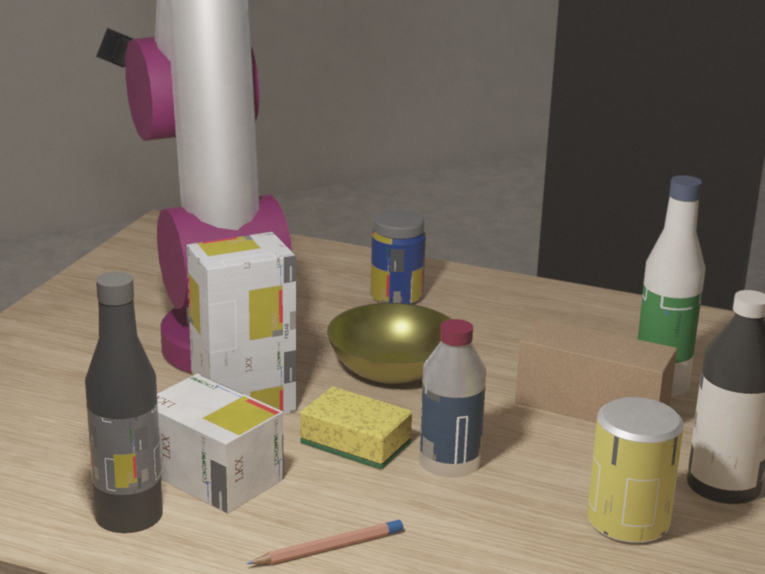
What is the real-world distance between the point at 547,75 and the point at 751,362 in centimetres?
354.9

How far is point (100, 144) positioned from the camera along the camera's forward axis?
3.989 meters

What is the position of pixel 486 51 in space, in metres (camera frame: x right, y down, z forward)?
(0.340, -0.769, 4.518)

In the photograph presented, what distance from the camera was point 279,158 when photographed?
4295 millimetres

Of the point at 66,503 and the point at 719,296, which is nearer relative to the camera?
the point at 66,503

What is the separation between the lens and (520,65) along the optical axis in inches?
181.33

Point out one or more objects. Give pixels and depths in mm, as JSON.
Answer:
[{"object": "can", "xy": [634, 469], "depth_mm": 1181}, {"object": "bottle", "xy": [732, 409], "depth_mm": 1238}]

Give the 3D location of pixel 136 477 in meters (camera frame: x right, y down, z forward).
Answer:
(-0.212, 0.164, 1.190)

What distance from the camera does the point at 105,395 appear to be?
3.786 feet

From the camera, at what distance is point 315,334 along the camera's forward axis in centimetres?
156.8

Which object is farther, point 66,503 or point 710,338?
point 710,338

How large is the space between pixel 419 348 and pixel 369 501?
293 mm

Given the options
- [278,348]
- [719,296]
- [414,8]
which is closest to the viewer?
[278,348]

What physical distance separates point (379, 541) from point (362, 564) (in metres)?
0.037

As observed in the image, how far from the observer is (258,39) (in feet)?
13.466

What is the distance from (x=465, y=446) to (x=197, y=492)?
25.1 cm

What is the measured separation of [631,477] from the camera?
118.5 cm

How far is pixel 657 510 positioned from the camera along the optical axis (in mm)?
1203
